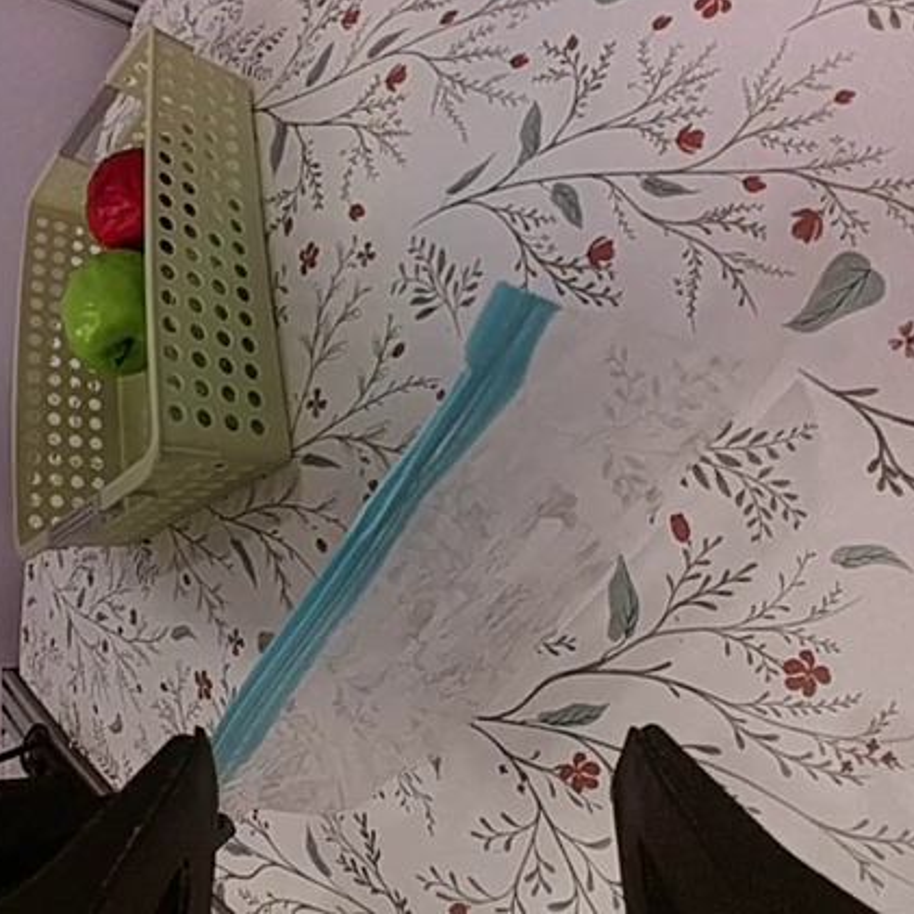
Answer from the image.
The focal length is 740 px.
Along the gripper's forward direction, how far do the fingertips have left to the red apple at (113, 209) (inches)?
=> 15.2 inches
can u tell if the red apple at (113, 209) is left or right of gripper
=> Left
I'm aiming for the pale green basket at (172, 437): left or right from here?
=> Left
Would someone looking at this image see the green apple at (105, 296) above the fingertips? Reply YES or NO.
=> YES
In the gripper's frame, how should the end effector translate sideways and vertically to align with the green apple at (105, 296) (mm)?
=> 176 millimetres to the left / 37 millimetres down
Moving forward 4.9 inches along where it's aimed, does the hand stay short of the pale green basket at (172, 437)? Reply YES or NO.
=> YES
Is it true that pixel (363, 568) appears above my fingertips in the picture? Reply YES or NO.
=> YES
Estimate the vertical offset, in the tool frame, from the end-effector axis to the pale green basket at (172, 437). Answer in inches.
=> 2.5 inches down
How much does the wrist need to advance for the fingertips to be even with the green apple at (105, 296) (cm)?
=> 33.3 centimetres
